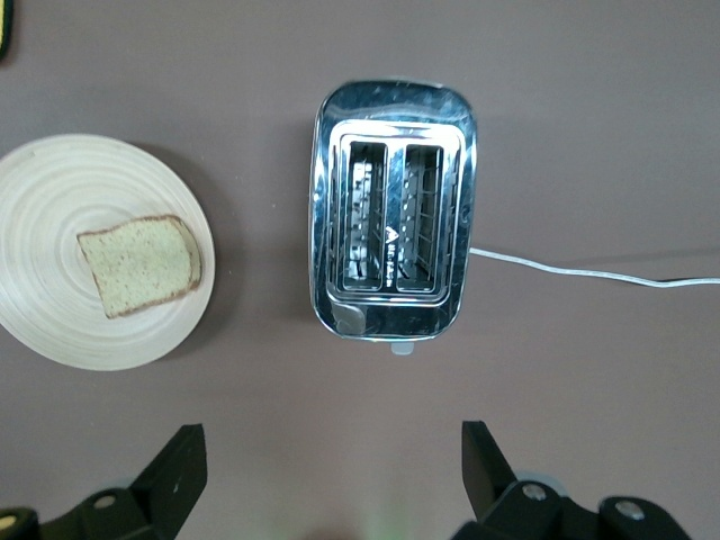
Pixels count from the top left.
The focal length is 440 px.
**For the plate at x=65, y=185 to end up at the toaster, does it shift right or left?**
Right.

**With the gripper fingers opening to 0.4 m, is the toaster narrow enough to fit between them? Reply YES or NO.**
YES.

